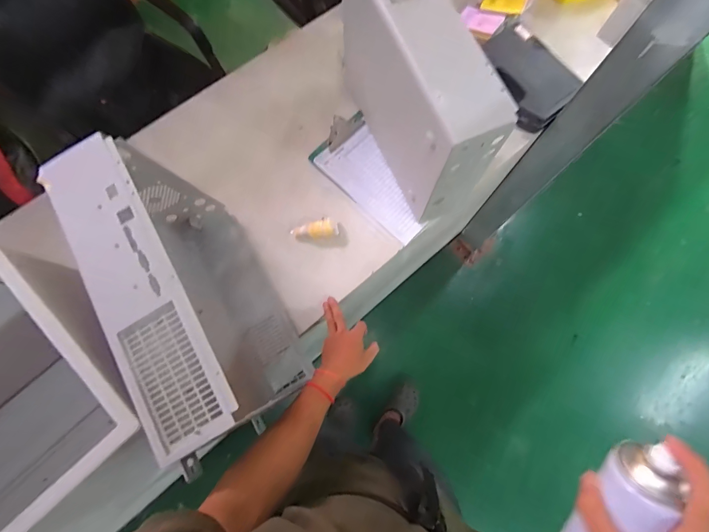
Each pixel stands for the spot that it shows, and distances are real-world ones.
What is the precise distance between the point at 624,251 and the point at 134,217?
1.787 metres

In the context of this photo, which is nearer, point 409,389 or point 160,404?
point 160,404

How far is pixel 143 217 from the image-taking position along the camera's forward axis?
0.465 m

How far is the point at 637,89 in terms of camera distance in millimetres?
635

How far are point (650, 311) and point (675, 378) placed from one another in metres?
0.309

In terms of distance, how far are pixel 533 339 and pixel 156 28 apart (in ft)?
6.477

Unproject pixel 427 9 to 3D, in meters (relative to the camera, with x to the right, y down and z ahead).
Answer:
(0.118, -0.407, 0.559)

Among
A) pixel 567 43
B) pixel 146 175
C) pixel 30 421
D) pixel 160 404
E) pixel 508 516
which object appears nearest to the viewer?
pixel 160 404

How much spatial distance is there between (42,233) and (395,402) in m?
1.227

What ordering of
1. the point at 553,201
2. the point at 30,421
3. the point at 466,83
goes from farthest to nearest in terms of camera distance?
the point at 553,201 → the point at 30,421 → the point at 466,83

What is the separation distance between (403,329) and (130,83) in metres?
1.421

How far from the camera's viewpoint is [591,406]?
56.28 inches

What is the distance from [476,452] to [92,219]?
5.004 feet

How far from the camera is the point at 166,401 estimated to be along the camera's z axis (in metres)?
0.424

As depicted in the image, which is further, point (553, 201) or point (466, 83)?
point (553, 201)

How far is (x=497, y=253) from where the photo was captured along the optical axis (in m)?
1.628

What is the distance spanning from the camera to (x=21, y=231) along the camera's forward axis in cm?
83.2

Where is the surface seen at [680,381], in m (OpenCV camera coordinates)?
(1.429, 0.507, 1.453)

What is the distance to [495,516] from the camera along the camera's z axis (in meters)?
1.381

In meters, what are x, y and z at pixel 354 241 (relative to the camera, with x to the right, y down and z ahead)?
(0.003, -0.054, 0.795)

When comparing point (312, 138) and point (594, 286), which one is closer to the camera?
point (312, 138)

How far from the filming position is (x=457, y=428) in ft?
4.816

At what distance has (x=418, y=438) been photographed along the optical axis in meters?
1.476
